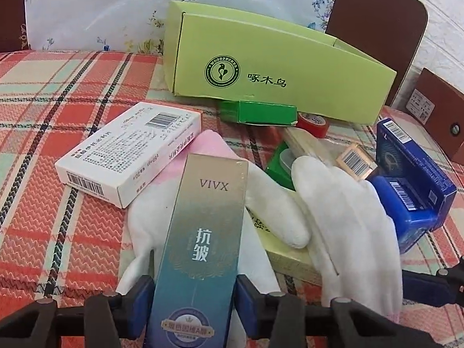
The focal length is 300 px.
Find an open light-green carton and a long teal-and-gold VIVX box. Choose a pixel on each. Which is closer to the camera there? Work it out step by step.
Open light-green carton: at (280, 57), depth ≈ 27.4 cm
Long teal-and-gold VIVX box: at (207, 226), depth ≈ 15.0 cm
Compare the depths: 15.0 < 27.4
Answer: long teal-and-gold VIVX box
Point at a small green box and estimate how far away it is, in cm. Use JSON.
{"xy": [257, 112], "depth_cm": 25.3}
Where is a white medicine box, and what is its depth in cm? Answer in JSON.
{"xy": [131, 150], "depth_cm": 21.2}
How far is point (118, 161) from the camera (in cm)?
20.3
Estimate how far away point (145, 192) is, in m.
0.204
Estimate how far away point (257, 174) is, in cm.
20.3
